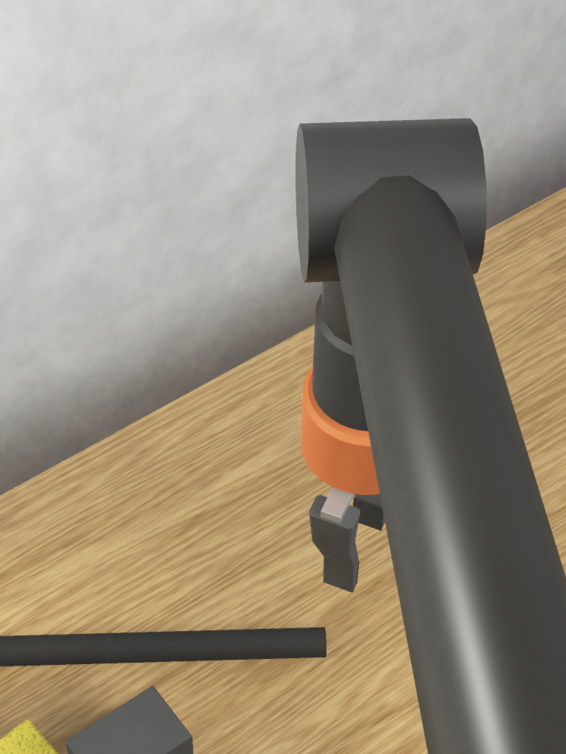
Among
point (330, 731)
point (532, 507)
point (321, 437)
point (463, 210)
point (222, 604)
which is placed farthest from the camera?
point (222, 604)

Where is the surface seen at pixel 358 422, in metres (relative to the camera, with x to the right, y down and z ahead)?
(0.037, 0.022, 0.707)

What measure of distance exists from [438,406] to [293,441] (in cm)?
87.9

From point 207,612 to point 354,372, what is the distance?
604mm

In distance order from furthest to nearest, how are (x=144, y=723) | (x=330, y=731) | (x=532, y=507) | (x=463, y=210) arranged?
(x=330, y=731) → (x=144, y=723) → (x=463, y=210) → (x=532, y=507)

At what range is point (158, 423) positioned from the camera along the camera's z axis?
4.509 feet

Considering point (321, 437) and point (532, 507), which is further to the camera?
point (321, 437)

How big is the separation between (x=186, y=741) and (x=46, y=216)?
57.9cm

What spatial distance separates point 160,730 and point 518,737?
72.2 cm

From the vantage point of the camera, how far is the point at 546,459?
135.5 cm

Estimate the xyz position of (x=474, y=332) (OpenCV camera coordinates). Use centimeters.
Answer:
(6.9, -1.6, 52.5)

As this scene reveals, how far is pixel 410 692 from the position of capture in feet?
3.92

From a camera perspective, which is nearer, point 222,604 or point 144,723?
point 144,723

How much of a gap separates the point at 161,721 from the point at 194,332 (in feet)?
2.29

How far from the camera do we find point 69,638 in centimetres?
119.2

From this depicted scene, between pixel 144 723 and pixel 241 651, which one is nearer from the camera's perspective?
pixel 144 723

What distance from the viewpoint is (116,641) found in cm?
119.1

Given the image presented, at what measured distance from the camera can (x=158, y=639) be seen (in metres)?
1.19

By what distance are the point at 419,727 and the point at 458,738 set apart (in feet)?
2.63

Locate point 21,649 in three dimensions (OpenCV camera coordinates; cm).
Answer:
(-21.5, 22.3, 118.6)

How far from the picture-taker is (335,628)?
1.23m

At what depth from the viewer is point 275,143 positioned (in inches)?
61.91

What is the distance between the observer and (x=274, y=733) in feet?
3.83
